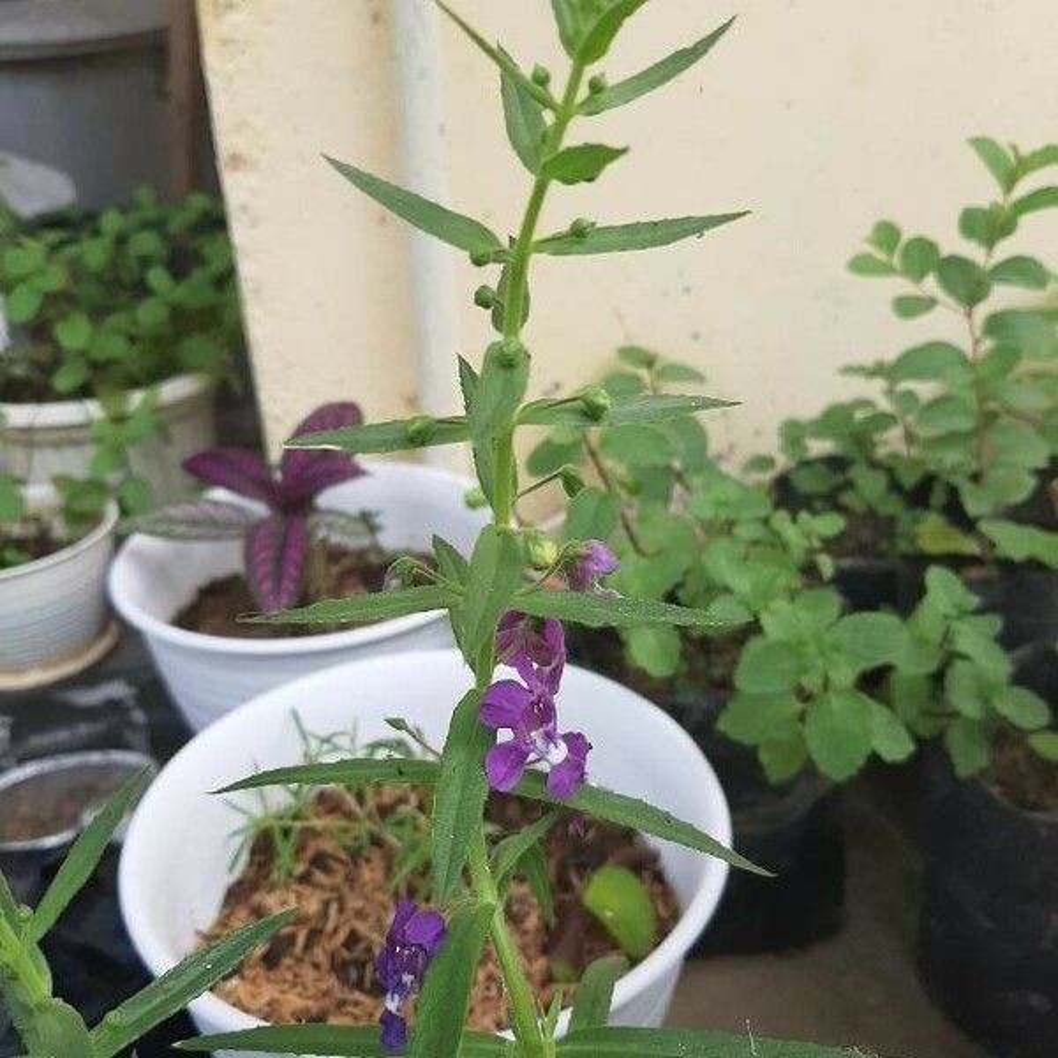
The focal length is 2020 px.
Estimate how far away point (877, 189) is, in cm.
107.1
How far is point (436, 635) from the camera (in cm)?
98.7
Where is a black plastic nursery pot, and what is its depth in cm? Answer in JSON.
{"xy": [757, 827], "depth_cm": 101.1}
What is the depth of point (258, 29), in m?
0.975
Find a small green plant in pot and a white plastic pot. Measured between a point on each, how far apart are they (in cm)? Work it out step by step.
Small green plant in pot: at (746, 670), depth ≈ 90.8 cm
White plastic pot: at (293, 656), depth ≈ 95.5 cm
Gap across the image ≈ 21.0 cm
Depth gap = 95.5 − 90.8 = 4.7 cm
Straight-line distance = √(gap across the image² + depth gap²) = √(21.0² + 4.7²) = 21.5 cm
